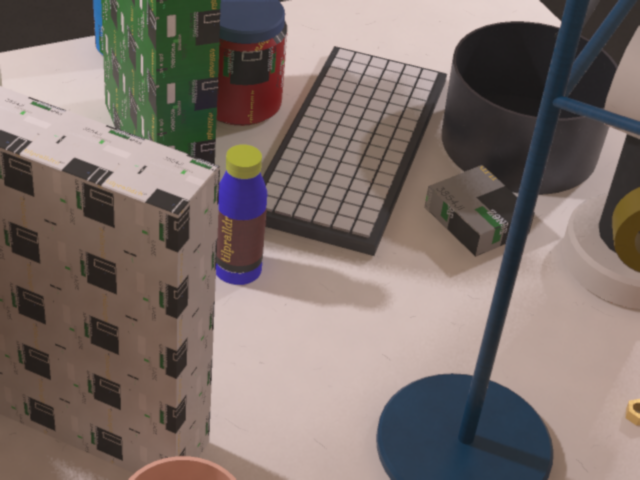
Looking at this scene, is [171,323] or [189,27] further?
[189,27]

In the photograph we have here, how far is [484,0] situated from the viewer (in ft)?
5.015

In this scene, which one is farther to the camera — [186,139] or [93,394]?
[186,139]

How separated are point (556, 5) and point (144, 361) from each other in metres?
2.654

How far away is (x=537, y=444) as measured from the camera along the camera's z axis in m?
1.014

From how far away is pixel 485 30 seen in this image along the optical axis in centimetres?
131.2

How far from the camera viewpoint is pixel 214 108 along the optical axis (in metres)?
1.111

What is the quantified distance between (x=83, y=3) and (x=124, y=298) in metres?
2.430

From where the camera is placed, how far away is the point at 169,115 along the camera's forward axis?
109.8 cm

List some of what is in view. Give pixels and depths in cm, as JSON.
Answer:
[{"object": "jar", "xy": [251, 61], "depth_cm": 124.8}, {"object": "box", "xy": [473, 209], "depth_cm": 119.7}]

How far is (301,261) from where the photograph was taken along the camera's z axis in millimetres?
1167

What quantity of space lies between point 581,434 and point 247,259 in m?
0.322

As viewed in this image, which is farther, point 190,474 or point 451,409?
point 451,409

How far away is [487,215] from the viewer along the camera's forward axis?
1.192 meters

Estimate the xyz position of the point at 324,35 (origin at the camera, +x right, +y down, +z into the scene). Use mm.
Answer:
(5, -233, 1444)

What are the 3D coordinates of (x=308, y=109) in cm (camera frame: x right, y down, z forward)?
(-1.2, -13.5, 131.0)

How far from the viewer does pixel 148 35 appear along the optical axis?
1063 mm

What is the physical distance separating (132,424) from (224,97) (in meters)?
0.444
